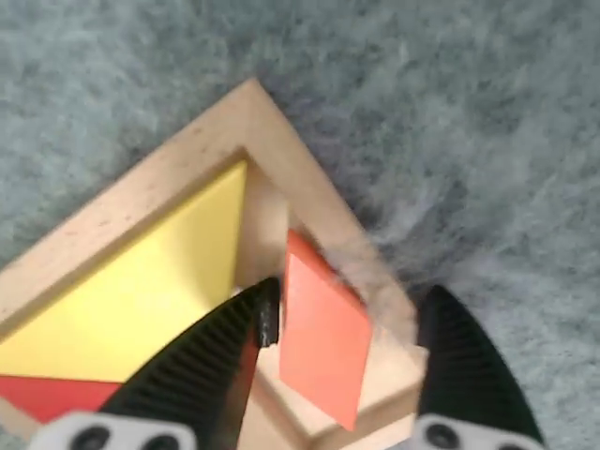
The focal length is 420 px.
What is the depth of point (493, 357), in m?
0.094
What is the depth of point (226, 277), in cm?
11.0
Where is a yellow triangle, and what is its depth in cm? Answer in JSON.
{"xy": [141, 291], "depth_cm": 10.9}
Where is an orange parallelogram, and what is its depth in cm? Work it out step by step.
Location: (323, 334)
Edges: (282, 327), (371, 334)
Size in pixels = √((371 - 282)² + (334 - 327)²) = 89 px
Actual size ≈ 2.5 cm
Depth = focal length · actual size / size in pixels = 420 · 2.5 / 89 = 11.8 cm
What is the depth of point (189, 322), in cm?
11.5
